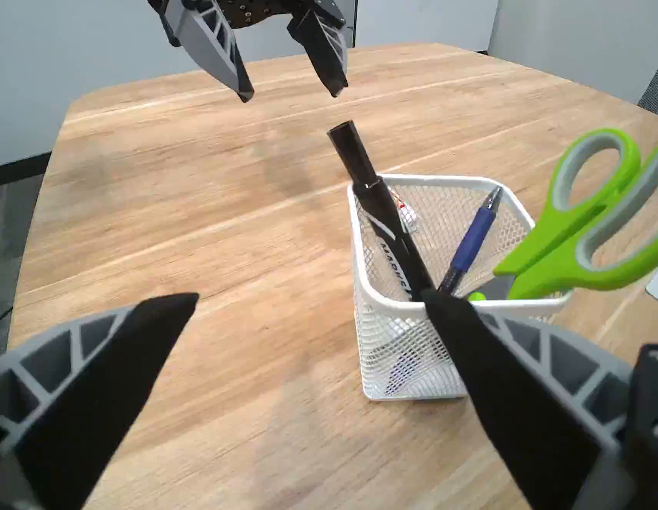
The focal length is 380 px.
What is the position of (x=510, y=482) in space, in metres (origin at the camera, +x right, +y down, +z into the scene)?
(0.101, 0.128, 0.202)

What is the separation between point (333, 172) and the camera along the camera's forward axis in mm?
424

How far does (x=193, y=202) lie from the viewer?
37.0cm

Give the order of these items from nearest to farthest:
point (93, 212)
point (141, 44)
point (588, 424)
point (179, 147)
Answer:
point (588, 424) → point (93, 212) → point (179, 147) → point (141, 44)

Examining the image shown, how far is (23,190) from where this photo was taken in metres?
1.580

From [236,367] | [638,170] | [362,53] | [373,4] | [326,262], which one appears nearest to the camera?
[638,170]

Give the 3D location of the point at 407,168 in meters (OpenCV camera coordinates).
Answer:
(0.095, -0.103, 0.439)

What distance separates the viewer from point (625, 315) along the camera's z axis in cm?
28.8

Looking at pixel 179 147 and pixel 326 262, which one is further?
pixel 179 147

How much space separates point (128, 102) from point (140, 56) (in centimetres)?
139.1

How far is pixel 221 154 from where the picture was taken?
0.443 meters

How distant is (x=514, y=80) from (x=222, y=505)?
33.57 inches

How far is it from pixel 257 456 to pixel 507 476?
13.9 cm

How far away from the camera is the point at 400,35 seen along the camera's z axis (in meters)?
2.070

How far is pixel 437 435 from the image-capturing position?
0.221m

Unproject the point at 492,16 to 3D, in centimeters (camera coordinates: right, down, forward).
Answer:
(117.7, -164.4, 233.2)

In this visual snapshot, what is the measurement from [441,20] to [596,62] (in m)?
0.999

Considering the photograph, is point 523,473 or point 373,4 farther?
point 373,4

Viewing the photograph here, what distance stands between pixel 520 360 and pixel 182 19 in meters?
0.243

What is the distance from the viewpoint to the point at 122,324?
85mm

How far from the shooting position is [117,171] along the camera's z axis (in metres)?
0.407

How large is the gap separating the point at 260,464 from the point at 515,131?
0.544 m

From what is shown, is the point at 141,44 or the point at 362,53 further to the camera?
the point at 141,44
